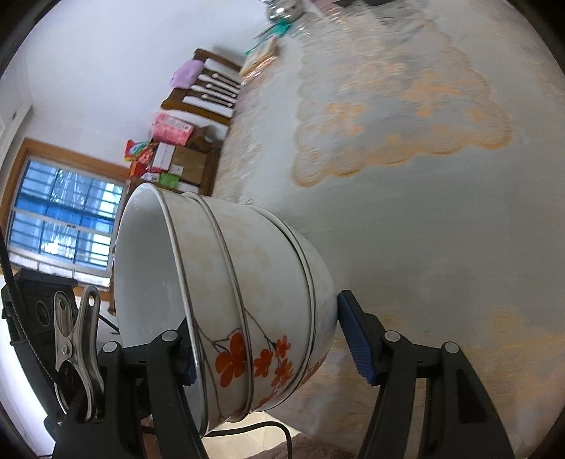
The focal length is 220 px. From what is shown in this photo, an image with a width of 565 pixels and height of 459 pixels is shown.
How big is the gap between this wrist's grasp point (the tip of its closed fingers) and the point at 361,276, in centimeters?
10.3

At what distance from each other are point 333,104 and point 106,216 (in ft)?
7.99

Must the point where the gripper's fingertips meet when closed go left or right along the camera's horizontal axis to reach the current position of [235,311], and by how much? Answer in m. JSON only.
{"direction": "left", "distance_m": 0.017}

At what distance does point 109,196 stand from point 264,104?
2237 millimetres

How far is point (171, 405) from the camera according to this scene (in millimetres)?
40

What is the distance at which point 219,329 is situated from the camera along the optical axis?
0.201 ft

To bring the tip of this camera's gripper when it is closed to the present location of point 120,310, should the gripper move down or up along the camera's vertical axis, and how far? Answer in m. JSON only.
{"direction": "down", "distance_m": 0.019}

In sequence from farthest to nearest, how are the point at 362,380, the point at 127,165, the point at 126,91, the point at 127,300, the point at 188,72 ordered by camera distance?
the point at 127,165
the point at 126,91
the point at 188,72
the point at 362,380
the point at 127,300

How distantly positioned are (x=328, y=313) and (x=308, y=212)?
7.09 inches

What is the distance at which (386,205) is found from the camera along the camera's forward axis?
19.6 centimetres

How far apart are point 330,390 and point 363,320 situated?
168mm

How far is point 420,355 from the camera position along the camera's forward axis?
62 millimetres

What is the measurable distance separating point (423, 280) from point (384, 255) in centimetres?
4.6

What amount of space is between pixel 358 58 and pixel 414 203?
0.27 metres

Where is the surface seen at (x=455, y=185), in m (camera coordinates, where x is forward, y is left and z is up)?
(0.148, -0.155, 0.046)

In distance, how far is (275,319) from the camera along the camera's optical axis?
0.08 m

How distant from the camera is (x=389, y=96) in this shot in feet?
0.68

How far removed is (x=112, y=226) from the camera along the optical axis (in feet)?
5.81

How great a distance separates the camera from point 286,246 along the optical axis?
0.314ft

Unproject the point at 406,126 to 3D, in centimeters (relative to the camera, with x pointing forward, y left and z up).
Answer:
(18.9, -13.5, 12.1)

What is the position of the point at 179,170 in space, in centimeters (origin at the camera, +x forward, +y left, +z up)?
(158.2, 86.2, 54.4)

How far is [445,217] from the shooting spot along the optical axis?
0.15 m

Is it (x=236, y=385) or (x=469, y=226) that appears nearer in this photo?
(x=236, y=385)

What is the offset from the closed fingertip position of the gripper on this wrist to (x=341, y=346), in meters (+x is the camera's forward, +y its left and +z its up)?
(0.066, -0.057, -0.075)

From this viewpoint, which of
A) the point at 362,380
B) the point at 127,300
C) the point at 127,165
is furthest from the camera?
the point at 127,165

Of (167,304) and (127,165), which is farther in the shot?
(127,165)

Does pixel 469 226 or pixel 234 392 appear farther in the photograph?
pixel 469 226
